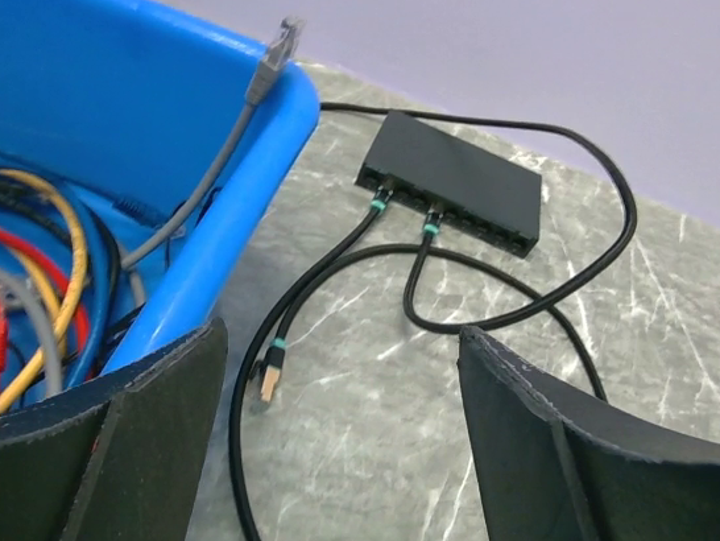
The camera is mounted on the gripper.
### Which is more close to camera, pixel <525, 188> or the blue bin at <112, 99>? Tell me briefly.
The blue bin at <112, 99>, by the look of it.

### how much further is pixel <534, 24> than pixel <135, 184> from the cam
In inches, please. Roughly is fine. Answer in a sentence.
My estimate is 7in.

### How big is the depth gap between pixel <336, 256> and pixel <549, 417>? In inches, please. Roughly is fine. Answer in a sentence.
Depth difference is 11in.

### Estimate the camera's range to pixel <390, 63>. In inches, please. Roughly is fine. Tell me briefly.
Around 21in.

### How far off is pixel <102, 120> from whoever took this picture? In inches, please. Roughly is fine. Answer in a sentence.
I'd estimate 11in.

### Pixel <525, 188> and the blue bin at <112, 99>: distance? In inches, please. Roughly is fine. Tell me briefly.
Somewhere around 14in.

